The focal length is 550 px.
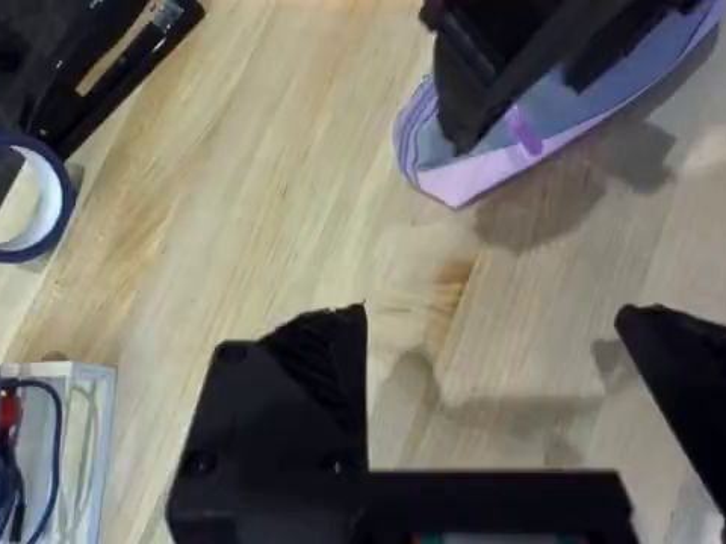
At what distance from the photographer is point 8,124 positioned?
186.5 centimetres

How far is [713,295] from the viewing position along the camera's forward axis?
0.29m

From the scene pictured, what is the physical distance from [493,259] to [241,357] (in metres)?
0.20

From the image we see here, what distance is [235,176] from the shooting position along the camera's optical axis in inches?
16.24

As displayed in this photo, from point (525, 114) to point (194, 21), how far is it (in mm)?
306

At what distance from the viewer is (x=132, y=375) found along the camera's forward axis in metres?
0.39

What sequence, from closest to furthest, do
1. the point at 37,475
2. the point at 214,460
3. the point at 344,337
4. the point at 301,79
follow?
the point at 214,460, the point at 344,337, the point at 37,475, the point at 301,79

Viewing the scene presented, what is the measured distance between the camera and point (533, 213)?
1.092 ft

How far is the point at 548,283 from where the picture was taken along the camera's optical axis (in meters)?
0.32

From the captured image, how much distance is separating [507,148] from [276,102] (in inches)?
7.46

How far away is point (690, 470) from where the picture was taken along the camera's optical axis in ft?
0.89

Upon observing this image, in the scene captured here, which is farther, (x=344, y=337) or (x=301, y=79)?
(x=301, y=79)

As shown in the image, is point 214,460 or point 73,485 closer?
point 214,460

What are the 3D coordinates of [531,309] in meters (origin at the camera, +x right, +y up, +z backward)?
(0.097, -0.021, -0.317)

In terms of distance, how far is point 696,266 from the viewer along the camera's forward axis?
0.30 m

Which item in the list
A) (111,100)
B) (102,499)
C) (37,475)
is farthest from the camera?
(111,100)

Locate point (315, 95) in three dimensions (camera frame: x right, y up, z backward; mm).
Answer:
(-35, 130, -409)

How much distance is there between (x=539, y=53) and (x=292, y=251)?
0.779ft

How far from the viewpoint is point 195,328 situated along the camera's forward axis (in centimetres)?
38.6

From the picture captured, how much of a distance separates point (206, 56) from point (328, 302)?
0.799 ft

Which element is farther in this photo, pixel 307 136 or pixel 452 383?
pixel 307 136

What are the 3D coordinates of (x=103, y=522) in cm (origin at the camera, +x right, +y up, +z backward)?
(-17.3, -16.7, -36.7)

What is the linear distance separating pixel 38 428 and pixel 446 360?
26.4cm
